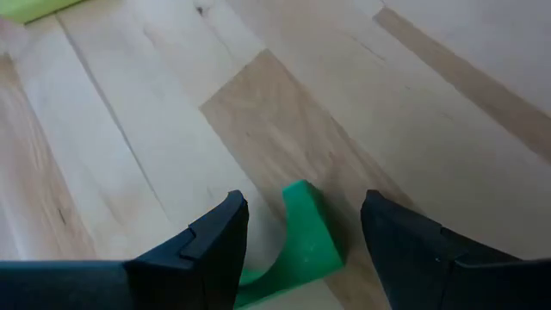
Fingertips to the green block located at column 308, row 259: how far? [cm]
approx 2.1 cm
